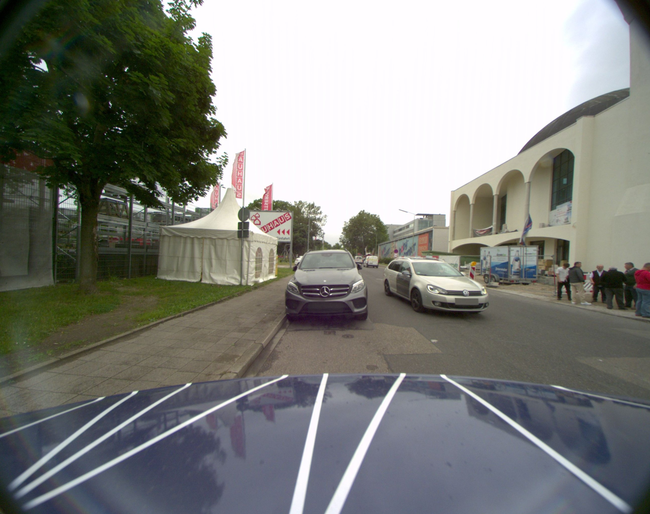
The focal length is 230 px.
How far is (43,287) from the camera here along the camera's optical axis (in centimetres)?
674

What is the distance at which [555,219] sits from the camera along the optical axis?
1965cm

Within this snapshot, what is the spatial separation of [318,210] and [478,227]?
4595 cm

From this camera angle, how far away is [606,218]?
14.8 metres

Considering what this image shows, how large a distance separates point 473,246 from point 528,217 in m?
13.3

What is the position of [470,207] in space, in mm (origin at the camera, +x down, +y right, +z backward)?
(-7471, 20818, -32977)

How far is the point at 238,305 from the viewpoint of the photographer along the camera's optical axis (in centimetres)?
714

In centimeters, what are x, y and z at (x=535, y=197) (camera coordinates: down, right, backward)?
(-586, 1982, -2168)

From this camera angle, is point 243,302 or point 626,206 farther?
point 626,206

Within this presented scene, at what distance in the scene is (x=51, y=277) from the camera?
6.98 m

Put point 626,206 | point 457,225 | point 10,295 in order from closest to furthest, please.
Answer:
point 10,295 → point 626,206 → point 457,225

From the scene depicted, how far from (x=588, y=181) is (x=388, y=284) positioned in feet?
60.9

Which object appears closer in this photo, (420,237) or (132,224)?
(132,224)

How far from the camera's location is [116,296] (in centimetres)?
700

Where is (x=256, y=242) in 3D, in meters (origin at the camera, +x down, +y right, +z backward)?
(-0.76, -3.12, -10.15)

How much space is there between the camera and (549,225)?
19679mm

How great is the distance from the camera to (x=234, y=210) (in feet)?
37.2

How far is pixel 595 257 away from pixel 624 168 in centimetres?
560

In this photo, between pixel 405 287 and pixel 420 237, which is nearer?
pixel 405 287

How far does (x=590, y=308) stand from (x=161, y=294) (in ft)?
53.4

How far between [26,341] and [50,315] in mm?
1607

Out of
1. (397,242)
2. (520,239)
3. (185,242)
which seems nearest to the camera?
(185,242)

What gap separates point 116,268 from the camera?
29.9 feet
